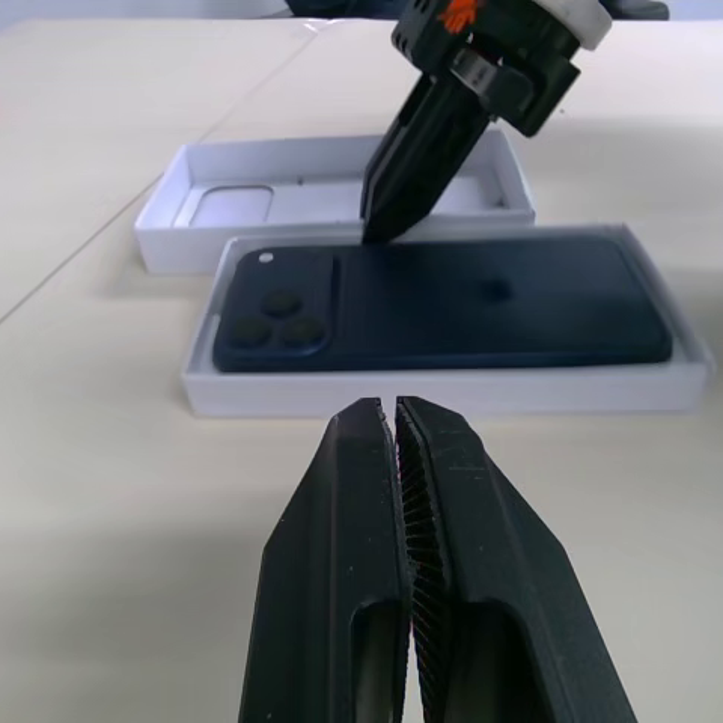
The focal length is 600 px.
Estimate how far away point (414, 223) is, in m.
0.251
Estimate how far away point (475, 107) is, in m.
0.212
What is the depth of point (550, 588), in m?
0.061
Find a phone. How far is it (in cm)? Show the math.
Location: (511, 302)
Endpoints: (222, 315), (648, 298)
Span in pixels = √((648 − 222)² + (315 − 298)²) = 426 px
True span ≈ 15.4 cm
Depth = focal length × true span ÷ span in pixels = 600 × 15.4 ÷ 426 = 21.7 cm
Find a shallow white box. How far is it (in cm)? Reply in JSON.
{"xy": [297, 187], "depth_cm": 32.8}
